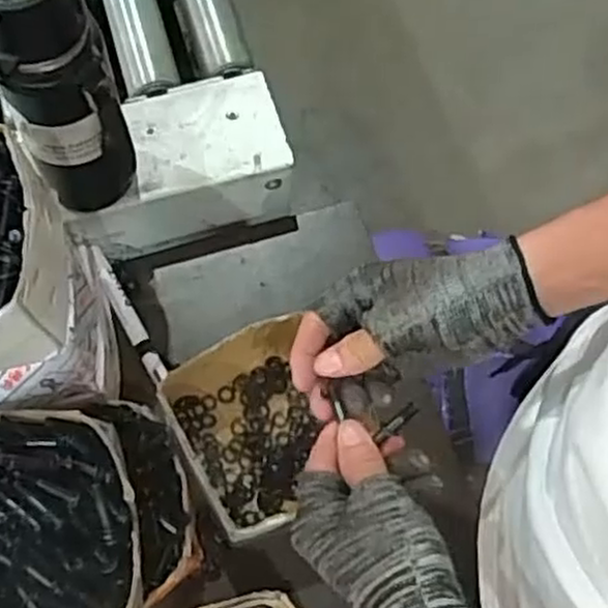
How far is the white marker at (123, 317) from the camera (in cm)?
67.7
